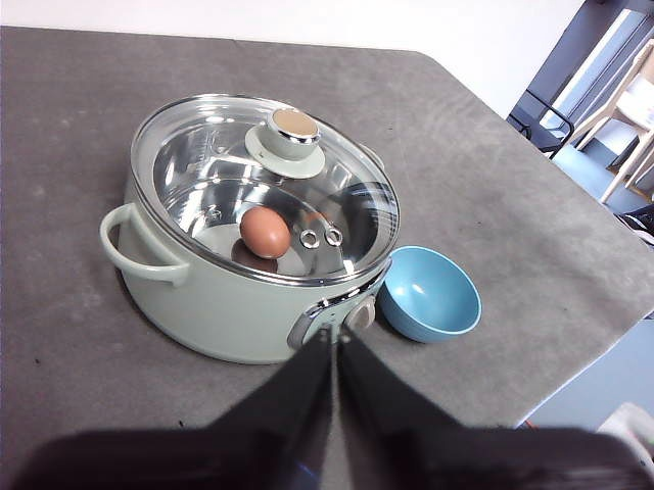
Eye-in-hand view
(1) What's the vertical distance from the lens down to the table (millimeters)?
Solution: About 388 mm
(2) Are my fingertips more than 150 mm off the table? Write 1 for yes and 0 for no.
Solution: 1
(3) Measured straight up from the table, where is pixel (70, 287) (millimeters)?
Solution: About 0 mm
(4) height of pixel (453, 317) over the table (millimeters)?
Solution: About 30 mm
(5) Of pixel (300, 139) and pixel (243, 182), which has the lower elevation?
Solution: Pixel (243, 182)
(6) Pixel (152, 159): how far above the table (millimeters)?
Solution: About 129 mm
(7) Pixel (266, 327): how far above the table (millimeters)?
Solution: About 82 mm
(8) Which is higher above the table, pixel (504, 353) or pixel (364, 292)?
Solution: Pixel (364, 292)
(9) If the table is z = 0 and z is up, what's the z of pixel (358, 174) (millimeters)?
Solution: About 120 mm
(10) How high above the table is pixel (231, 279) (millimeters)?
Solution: About 126 mm
